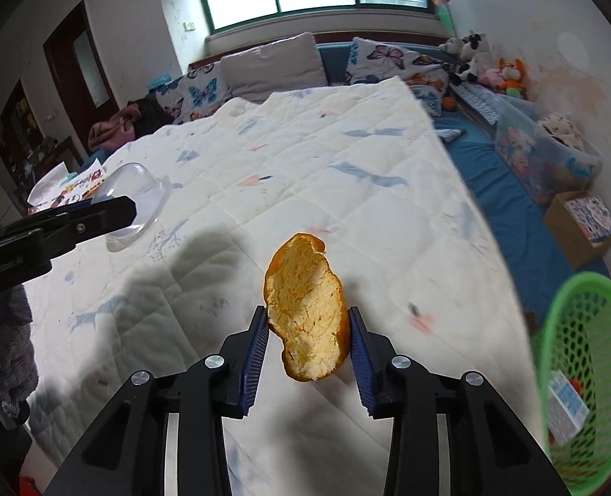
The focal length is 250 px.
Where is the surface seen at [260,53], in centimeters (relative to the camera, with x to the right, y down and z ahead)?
(-26.7, -114.0, 114.6)

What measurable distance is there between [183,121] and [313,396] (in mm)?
1736

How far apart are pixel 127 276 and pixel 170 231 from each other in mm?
70

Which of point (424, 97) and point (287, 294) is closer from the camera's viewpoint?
point (287, 294)

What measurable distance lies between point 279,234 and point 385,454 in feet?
0.602

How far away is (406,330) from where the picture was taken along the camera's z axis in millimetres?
145

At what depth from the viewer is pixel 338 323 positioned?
107 millimetres

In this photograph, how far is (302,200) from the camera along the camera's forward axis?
0.240 meters

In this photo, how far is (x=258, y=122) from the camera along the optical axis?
0.400 meters

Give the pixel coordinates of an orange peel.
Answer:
[305, 311]

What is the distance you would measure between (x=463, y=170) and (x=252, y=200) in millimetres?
785

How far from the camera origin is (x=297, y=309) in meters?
0.113

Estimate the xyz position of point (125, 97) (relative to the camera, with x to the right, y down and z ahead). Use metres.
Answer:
(-1.562, -1.306, 1.472)

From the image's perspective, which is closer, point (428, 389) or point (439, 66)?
point (428, 389)

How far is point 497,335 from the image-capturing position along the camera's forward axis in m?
0.126

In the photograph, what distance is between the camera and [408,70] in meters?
1.056

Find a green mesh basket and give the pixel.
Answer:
(584, 354)

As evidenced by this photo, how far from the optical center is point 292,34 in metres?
1.561
